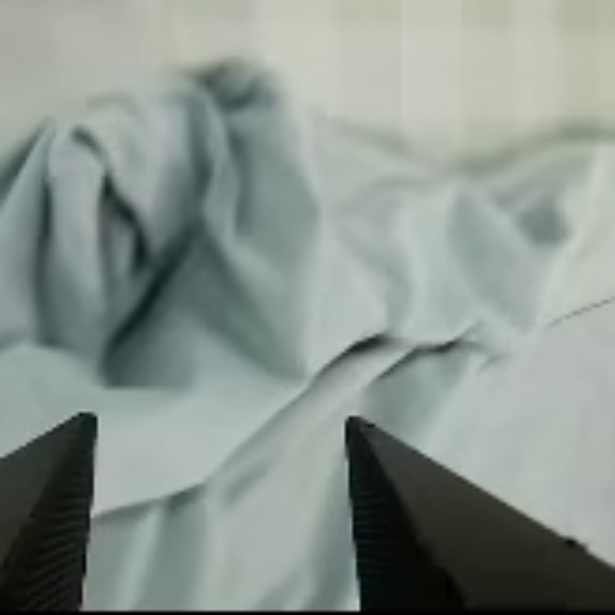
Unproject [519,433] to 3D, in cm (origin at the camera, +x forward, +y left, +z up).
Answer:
(43.5, -10.0, -6.0)

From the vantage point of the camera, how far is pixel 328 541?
1.151 ft

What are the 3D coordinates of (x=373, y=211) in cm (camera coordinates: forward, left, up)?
(34.6, -2.5, 3.6)

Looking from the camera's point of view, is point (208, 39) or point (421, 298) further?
point (421, 298)

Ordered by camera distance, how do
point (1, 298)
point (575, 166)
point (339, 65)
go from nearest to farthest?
point (1, 298) → point (339, 65) → point (575, 166)

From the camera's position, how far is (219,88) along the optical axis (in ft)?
0.952

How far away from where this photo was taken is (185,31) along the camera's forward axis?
272 mm

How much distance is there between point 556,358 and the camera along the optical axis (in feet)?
1.473

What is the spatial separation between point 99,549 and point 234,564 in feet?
0.190

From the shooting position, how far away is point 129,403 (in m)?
0.278

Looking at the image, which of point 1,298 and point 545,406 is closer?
point 1,298

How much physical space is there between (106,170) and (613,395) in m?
0.331

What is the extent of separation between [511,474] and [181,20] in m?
0.270

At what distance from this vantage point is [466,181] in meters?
0.384

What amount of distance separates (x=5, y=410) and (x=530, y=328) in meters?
0.254

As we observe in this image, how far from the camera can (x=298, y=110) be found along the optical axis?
30.9cm

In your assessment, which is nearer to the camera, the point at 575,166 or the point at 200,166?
the point at 200,166

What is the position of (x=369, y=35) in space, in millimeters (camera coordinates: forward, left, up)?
(327, -22, 98)

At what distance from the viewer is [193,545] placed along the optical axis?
1.003 feet

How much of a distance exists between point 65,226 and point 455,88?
0.184m

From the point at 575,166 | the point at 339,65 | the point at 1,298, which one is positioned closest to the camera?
the point at 1,298

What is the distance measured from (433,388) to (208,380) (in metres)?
0.121

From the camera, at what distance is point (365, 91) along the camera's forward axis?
13.10 inches
